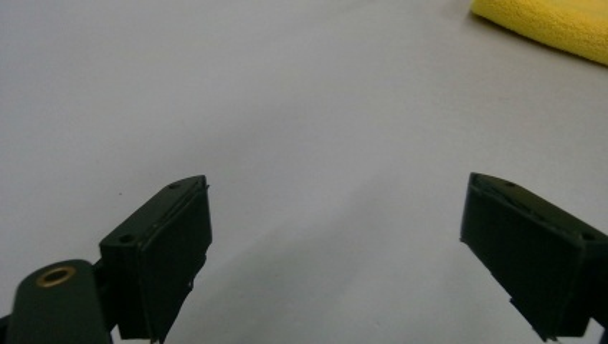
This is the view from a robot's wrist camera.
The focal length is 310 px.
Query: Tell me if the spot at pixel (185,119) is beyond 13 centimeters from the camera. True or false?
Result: True
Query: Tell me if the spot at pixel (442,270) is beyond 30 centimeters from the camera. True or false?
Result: False
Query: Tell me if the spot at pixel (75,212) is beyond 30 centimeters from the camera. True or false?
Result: False
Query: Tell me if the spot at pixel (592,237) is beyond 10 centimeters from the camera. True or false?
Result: False
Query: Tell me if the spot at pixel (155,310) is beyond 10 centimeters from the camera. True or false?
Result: False
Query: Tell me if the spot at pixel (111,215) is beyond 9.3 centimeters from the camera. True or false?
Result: True
